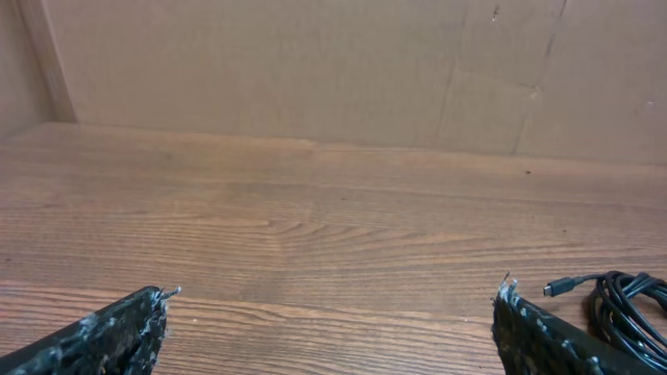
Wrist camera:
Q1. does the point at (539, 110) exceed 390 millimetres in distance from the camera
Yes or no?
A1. Yes.

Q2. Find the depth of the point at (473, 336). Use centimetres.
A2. 28.1

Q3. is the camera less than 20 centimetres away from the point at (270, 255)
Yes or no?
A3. No.

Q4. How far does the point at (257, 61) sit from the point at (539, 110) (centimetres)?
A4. 48.8

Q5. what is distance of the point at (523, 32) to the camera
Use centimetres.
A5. 52.4

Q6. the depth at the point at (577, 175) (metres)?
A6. 0.556

